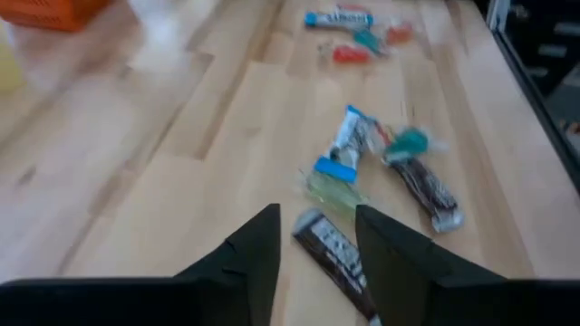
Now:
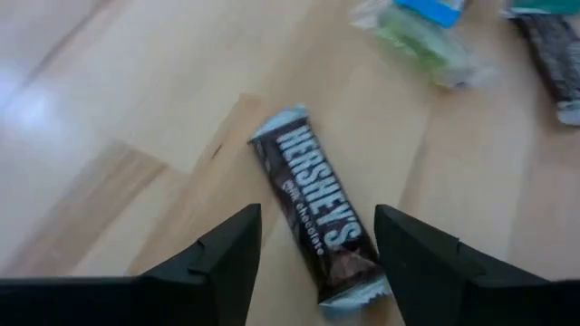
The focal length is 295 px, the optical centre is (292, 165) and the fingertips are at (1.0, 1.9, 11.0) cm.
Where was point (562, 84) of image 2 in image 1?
[429, 205]
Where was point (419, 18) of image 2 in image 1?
[332, 180]
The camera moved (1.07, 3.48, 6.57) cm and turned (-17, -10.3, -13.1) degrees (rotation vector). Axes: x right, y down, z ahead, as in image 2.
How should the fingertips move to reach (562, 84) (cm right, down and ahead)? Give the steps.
Same point in image 1: (429, 205)
Lens distortion: small
Corrected for the turn = (429, 205) rotated by (17, 10.3, 13.1) degrees = (494, 157)
Disparity in y = 157 − 84 = 73 px
Pixels from centre = 157 − 165 = -8 px
Depth = (focal length × move down − pixels from centre × move ahead) ÷ disparity = (295 × 3.48 − (-8) × 6.57) ÷ 73 = (1026.6 − (-52.56)) ÷ 73 = 1079.16 ÷ 73 = 14.8 cm
Right of the camera ≈ 13.7 cm
Down from the camera ≈ -4.1 cm
From the fingertips = (right, down, depth) − fingertips = (13.7, -4.1, 14.8) − (1.0, 1.9, 11.0) = (12.7, -6.0, 3.8) cm
If I closed now, would that point be between the fingertips? no
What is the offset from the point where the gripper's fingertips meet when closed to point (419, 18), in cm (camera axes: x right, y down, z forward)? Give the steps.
Same point in image 1: (332, 180)
Lens distortion: small
Corrected for the turn = (332, 180) rotated by (17, 10.3, 13.1) degrees = (395, 106)
Disparity in y = 106 − 18 = 88 px
Pixels from centre = 106 − 165 = -59 px
Depth = (focal length × move down − pixels from centre × move ahead) ÷ disparity = (295 × 3.48 − (-59) × 6.57) ÷ 88 = (1026.6 − (-387.63)) ÷ 88 = 1414.23 ÷ 88 = 16.1 cm
Right of the camera ≈ 7.0 cm
Down from the camera ≈ -8.2 cm
From the fingertips = (right, down, depth) − fingertips = (7.0, -8.2, 16.1) − (1.0, 1.9, 11.0) = (6.0, -10.1, 5.1) cm
If I closed now, would that point be between the fingertips? no
